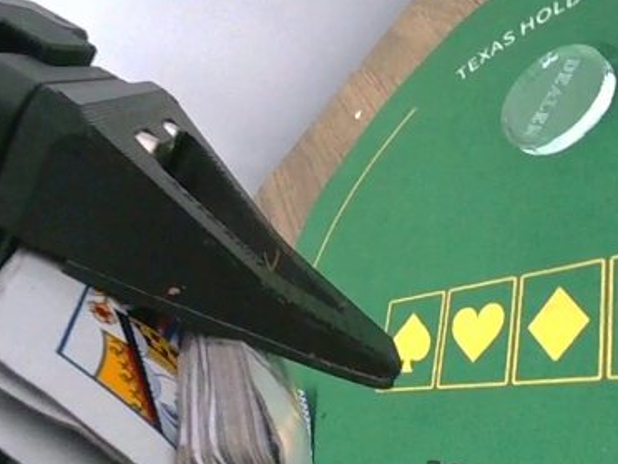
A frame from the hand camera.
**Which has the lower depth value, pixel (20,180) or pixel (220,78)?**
That would be pixel (20,180).

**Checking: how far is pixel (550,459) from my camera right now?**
Approximately 27.2 centimeters.

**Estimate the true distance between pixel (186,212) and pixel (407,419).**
I'd say 27.6 centimeters.

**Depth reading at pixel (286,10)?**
Depth: 58.9 centimeters.

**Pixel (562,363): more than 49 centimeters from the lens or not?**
no

